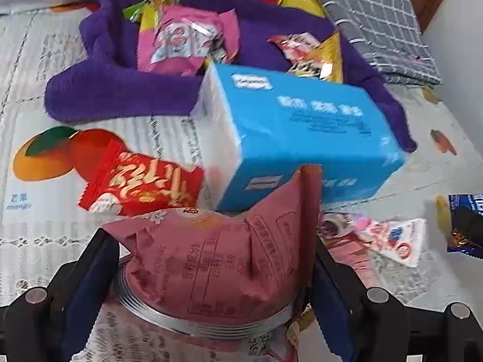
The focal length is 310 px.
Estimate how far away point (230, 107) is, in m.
0.18
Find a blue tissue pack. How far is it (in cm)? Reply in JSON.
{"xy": [262, 123], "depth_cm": 18.2}
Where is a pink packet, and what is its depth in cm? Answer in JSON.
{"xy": [187, 34], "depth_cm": 23.0}
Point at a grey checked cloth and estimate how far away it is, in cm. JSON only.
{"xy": [375, 16], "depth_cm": 49.1}
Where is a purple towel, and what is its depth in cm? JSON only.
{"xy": [103, 86], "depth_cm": 20.7}
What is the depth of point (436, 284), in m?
0.20
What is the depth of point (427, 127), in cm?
38.8
